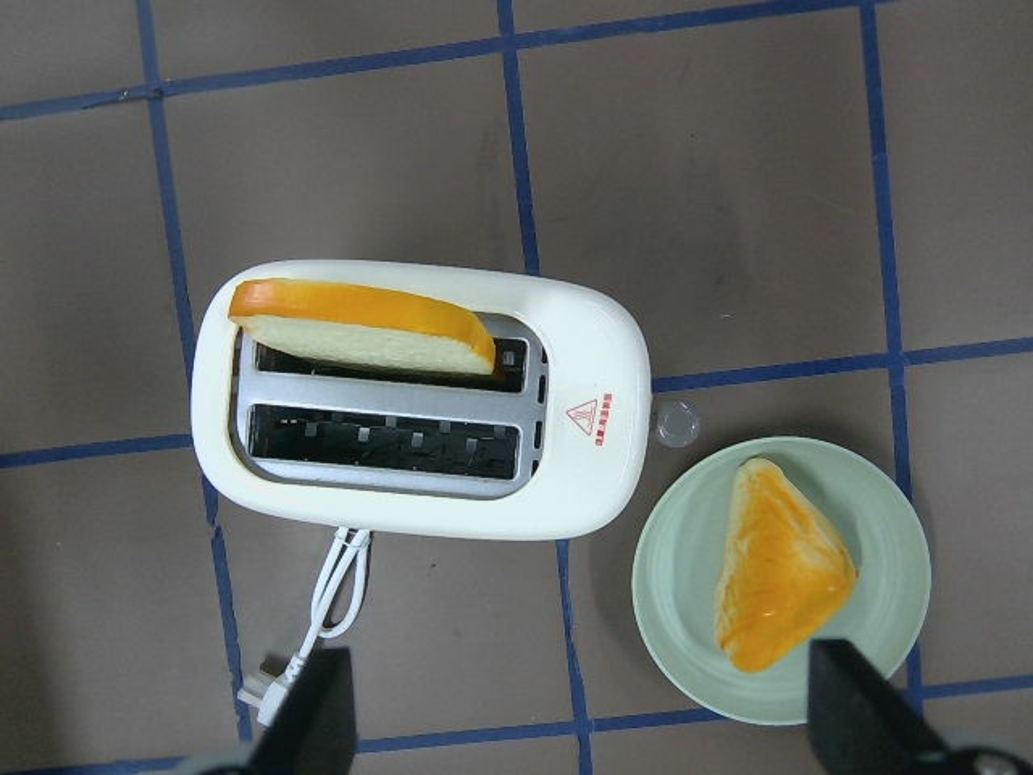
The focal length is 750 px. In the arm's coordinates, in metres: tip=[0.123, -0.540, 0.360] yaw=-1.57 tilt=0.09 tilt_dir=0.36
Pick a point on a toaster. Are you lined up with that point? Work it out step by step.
Toaster: pixel (528, 451)
Spot straight below the gripper: (560, 497)
Offset right in the picture ≈ -0.015 m
Offset up in the picture ≈ 0.022 m
Picture right, in the arm's axes = (cos(yaw), sin(yaw)) = (cos(-1.57), sin(-1.57)) = (0.001, -1.000)
Picture up, in the arm's axes = (-sin(yaw), cos(yaw)) = (1.000, 0.001)
Move = offset right · picture right + offset up · picture up = -0.015 · (0.001, -1.000) + 0.022 · (1.000, 0.001) = (0.022, 0.015) m
Target = tip + move = (0.123, -0.540) + (0.022, 0.015) = (0.145, -0.525) m
Distance to move = √(0.022² + 0.015²) = 0.027 m
Lined up (within 0.02 m)? 0.027 ≥ 0.02, so no
